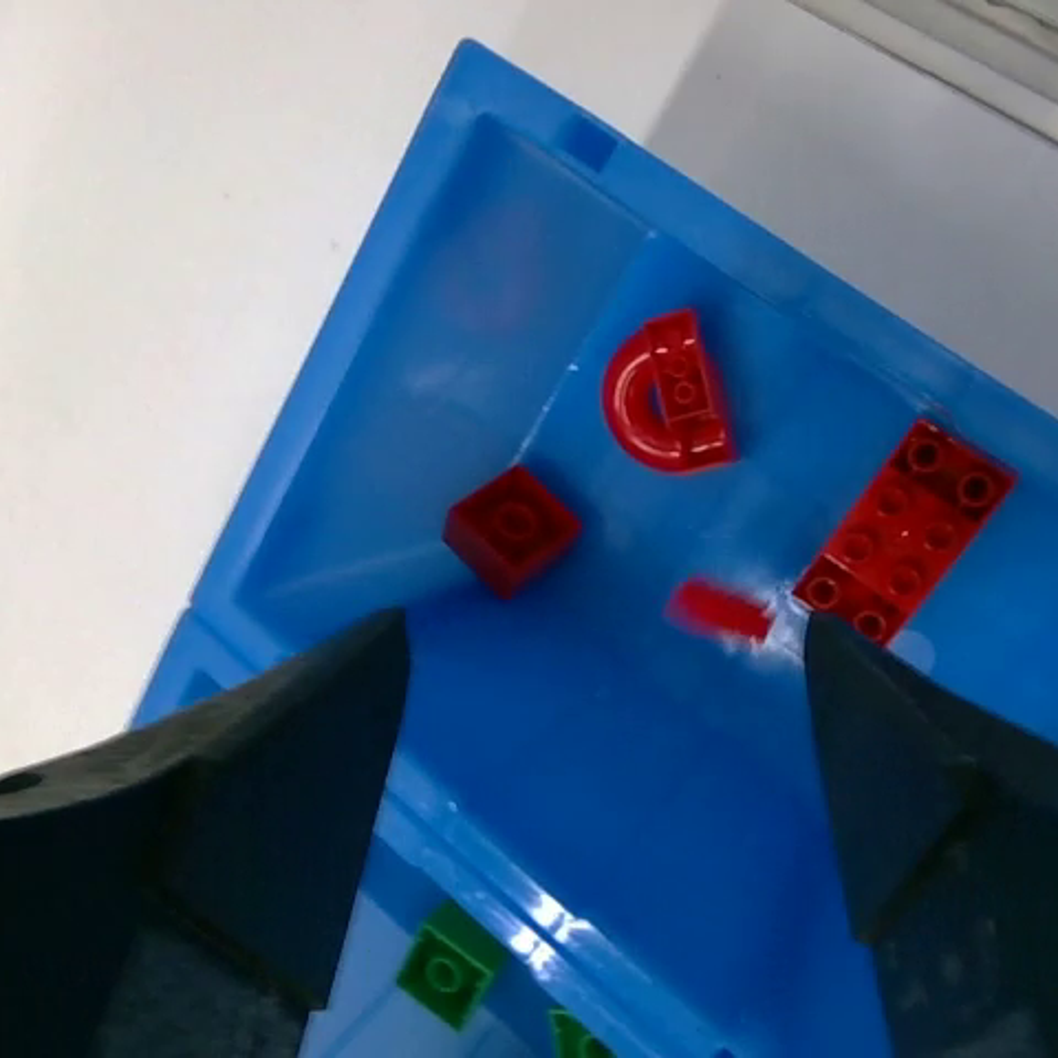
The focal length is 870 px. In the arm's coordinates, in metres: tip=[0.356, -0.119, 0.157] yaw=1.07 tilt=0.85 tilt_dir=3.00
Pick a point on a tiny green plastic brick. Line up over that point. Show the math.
Tiny green plastic brick: pixel (448, 970)
Going straight down, the gripper lands at: (782, 545)
Gap right in the picture ≈ -0.115 m
Gap up in the picture ≈ -0.160 m
Picture right, in the arm's axes = (cos(yaw), sin(yaw)) = (cos(1.07), sin(1.07)) = (0.480, 0.877)
Picture up, in the arm's axes = (-sin(yaw), cos(yaw)) = (-0.877, 0.480)
Move = gap right × picture right + gap up × picture up = -0.115 × (0.480, 0.877) + (-0.160) × (-0.877, 0.480) = (0.085, -0.178) m
New position = tip + move = (0.356, -0.119) + (0.085, -0.178) = (0.441, -0.297) m
Length of the move = √(0.085² + (-0.178)²) = 0.197 m
Already lined up (within 0.02 m)? 0.197 ≥ 0.02, so no
